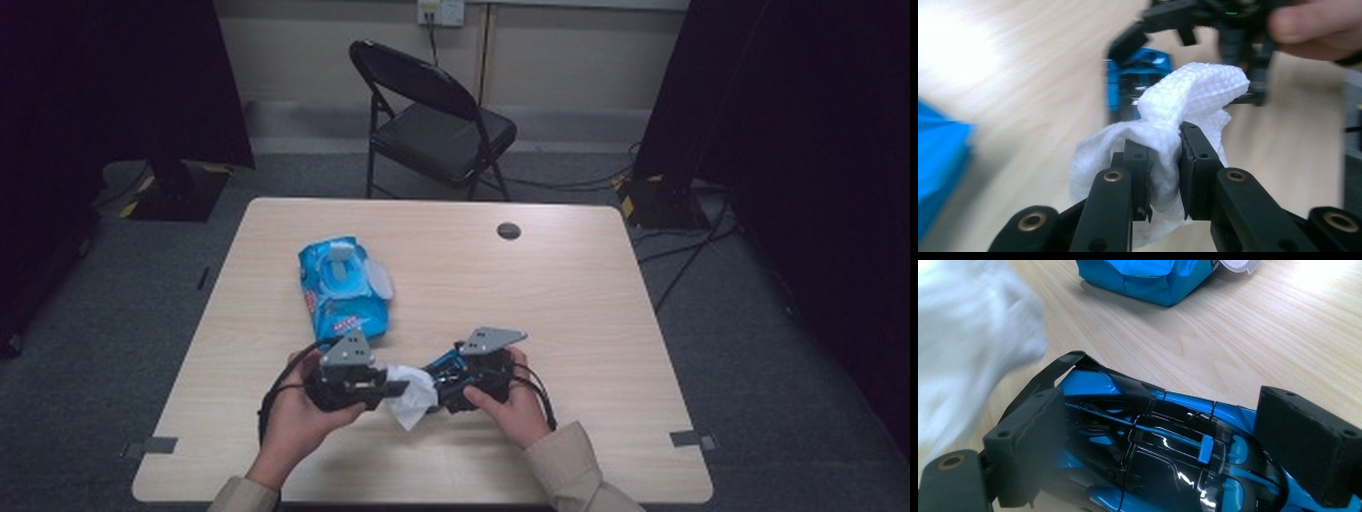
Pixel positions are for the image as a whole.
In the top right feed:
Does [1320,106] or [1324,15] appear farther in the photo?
[1320,106]

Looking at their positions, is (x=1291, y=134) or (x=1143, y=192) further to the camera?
(x=1291, y=134)

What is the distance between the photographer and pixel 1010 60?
23.3 cm

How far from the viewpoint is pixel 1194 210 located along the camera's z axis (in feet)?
0.214

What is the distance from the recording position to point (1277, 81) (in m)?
0.261

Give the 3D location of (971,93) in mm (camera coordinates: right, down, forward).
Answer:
(-153, -29, 205)

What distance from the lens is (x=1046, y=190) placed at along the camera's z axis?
0.540 ft

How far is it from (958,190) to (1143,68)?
0.171 meters

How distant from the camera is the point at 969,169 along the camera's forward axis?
0.167m

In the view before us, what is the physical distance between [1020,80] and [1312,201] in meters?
0.278

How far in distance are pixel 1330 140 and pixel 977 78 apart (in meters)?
0.346

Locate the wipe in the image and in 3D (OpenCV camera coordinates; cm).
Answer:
(1168,136), at (0.9, 0.3, 7.2)

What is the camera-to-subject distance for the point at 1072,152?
0.184 metres

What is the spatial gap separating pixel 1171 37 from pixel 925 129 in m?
0.253

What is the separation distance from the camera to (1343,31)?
0.142 m

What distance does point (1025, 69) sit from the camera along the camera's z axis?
0.749 ft

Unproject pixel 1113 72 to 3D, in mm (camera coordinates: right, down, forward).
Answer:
(-24, -49, 206)

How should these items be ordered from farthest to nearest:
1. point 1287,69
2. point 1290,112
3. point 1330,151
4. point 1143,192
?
point 1287,69 > point 1290,112 > point 1330,151 > point 1143,192
